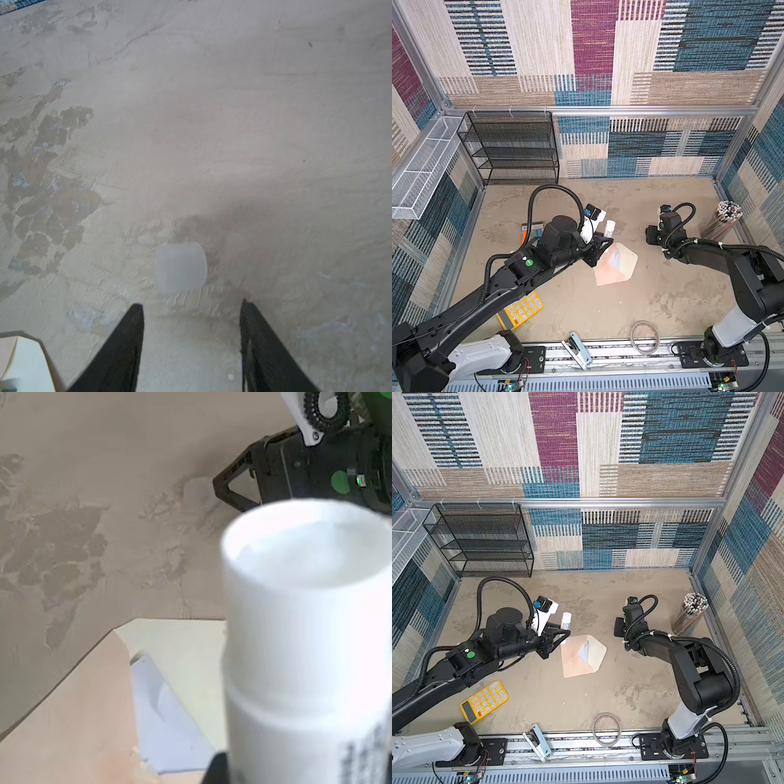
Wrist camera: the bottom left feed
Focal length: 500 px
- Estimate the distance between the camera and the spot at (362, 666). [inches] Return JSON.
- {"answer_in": 2.4}
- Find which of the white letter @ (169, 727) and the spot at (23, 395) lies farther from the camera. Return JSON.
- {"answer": "spot at (23, 395)"}
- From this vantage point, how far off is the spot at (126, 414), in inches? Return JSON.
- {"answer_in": 19.7}
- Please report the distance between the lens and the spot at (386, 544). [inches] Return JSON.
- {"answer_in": 2.4}
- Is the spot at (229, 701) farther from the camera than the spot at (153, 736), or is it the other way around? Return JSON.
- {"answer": "spot at (153, 736)"}
